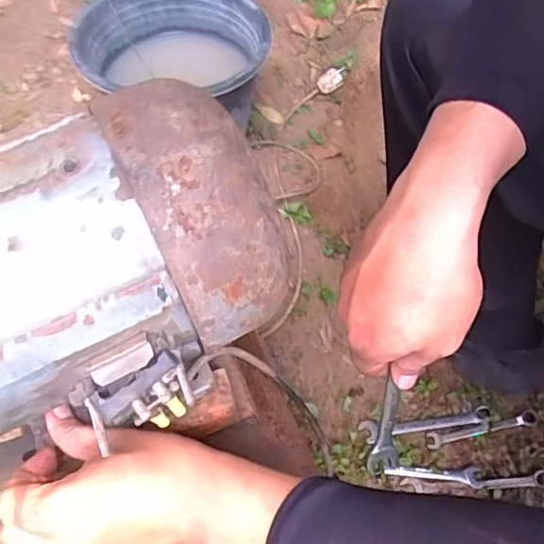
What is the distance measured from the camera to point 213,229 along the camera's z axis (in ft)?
0.97

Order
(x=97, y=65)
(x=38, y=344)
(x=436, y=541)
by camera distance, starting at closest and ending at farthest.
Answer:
(x=436, y=541) < (x=38, y=344) < (x=97, y=65)

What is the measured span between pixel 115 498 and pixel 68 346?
9.1 cm

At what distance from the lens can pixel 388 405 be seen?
405 millimetres

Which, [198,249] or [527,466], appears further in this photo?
[527,466]

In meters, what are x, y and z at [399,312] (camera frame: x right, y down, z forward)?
(0.074, 0.023, 0.323)

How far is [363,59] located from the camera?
1.05 metres

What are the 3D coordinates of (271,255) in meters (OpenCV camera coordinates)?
(0.000, -0.009, 0.317)

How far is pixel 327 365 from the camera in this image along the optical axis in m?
0.78

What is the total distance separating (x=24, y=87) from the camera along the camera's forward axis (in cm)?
101.6

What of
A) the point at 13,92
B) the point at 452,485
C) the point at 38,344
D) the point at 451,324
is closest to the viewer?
the point at 38,344

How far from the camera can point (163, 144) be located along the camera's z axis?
0.29 m

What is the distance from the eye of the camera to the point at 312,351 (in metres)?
0.79

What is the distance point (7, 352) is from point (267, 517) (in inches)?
6.15

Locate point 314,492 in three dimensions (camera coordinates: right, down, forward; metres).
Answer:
(0.022, 0.115, 0.291)

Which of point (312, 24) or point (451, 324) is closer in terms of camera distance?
point (451, 324)

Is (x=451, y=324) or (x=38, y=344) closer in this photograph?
(x=38, y=344)

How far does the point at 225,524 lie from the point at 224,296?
12.3 cm

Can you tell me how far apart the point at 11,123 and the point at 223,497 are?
0.89 metres

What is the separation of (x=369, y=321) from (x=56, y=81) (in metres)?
0.91

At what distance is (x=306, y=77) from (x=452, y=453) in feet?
2.31

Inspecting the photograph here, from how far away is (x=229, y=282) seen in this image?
1.011ft

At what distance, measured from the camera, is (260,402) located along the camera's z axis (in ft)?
1.62
